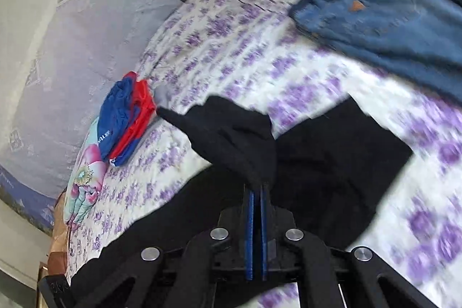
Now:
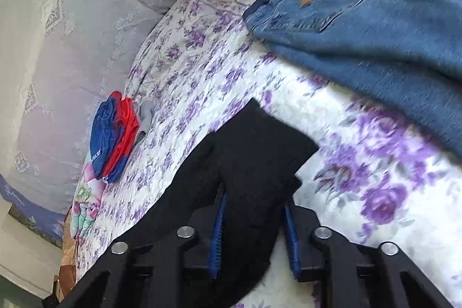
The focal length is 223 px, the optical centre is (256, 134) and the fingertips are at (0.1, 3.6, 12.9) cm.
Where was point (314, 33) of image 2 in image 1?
[374, 36]
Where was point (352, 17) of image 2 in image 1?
[408, 29]
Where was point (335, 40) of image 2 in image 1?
[397, 45]
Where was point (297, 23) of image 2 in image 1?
[355, 26]
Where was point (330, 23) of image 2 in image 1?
[388, 31]
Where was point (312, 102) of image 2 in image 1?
[383, 89]
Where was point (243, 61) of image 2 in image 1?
[291, 51]
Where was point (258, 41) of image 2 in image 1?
[307, 35]
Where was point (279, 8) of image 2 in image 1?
[330, 9]
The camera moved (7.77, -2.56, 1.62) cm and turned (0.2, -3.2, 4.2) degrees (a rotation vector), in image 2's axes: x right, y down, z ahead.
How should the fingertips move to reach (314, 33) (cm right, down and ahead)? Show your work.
Match in image 1: (374, 36)
Lens distortion: too large to triangulate
Depth by eye: about 17.1 cm
Right of the camera: about 4.9 cm
Down from the camera: about -8.6 cm
From the fingertips = (right, down, depth) - fingertips = (4.9, -8.6, 17.1) - (0.1, 3.6, 12.9) = (4.8, -12.2, 4.2) cm
Would closing now pinch that exact spot? no
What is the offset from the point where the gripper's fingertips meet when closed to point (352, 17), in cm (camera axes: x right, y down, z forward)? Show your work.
Match in image 1: (408, 29)
Lens distortion: too large to triangulate
Depth by eye: about 13.9 cm
Right of the camera: about 7.2 cm
Down from the camera: about -8.8 cm
From the fingertips = (right, down, depth) - fingertips = (7.2, -8.8, 13.9) - (0.1, 3.6, 12.9) = (7.1, -12.4, 1.0) cm
Would closing now pinch that exact spot? no
